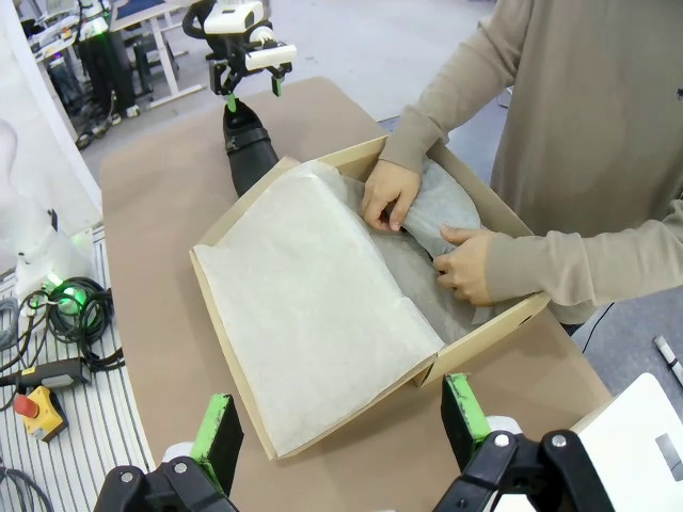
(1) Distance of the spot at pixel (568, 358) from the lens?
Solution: ~42.8 centimetres
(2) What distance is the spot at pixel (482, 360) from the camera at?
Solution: ~45.2 centimetres
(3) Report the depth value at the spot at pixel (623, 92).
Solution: ~30.7 centimetres
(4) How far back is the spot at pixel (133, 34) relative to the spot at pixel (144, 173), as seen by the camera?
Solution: ~145.4 centimetres
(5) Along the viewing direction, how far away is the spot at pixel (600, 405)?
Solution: ~38.8 centimetres
